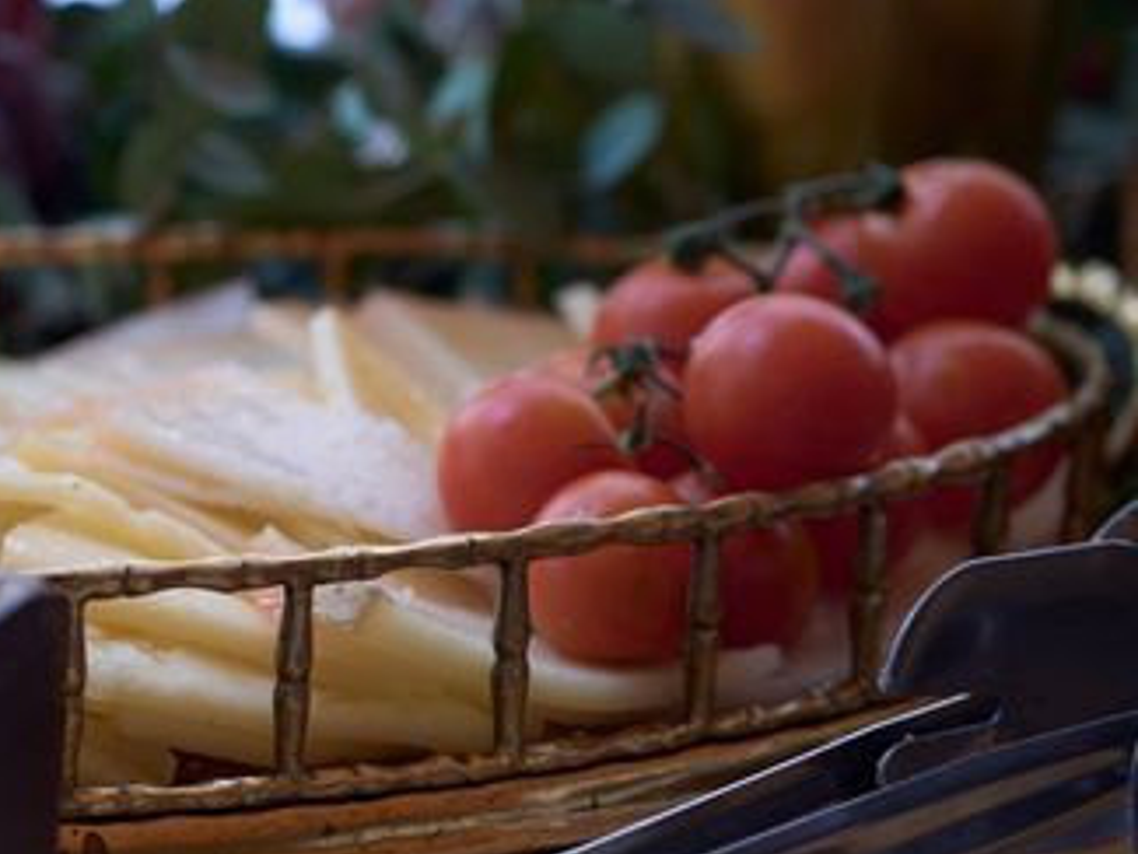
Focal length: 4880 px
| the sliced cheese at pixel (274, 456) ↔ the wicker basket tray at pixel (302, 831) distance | 4.7 inches |
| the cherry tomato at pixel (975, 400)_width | 1.5 inches |
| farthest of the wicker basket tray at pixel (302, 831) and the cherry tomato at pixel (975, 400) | the cherry tomato |
